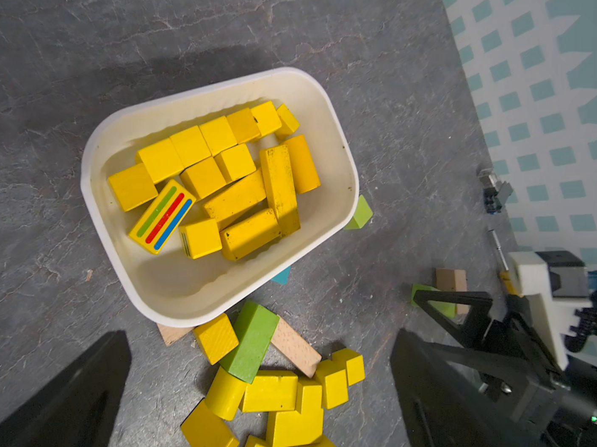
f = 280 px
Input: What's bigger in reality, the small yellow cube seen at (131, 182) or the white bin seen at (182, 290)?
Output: The white bin.
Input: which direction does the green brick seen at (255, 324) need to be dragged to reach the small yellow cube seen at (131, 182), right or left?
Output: Left.
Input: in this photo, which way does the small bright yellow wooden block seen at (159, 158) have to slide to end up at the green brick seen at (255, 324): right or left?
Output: Right.
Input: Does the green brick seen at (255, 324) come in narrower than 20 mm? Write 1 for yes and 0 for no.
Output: 0
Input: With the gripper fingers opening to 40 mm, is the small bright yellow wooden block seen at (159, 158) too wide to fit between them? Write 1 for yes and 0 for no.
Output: 0
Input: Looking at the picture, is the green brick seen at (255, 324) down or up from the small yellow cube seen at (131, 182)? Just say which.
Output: Down.
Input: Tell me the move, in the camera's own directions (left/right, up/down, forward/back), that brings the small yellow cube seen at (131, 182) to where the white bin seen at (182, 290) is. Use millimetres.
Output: Right: 34 mm; down: 93 mm; forward: 29 mm.
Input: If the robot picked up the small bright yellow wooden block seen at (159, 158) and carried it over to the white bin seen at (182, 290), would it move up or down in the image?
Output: Down.
